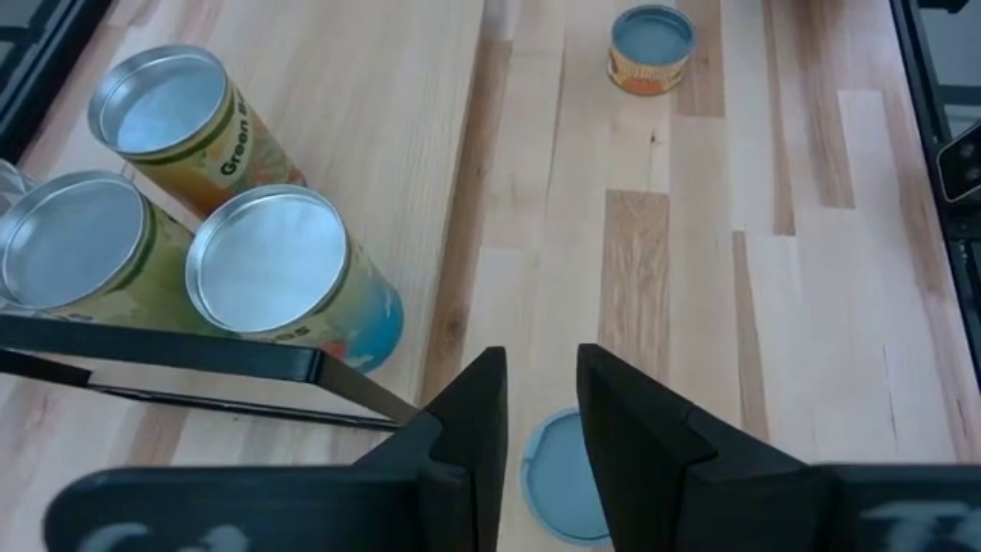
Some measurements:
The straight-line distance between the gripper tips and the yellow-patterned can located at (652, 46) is 364 millimetres.
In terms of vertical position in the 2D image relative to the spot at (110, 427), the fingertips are further up.
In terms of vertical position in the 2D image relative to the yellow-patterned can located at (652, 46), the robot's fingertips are further down.
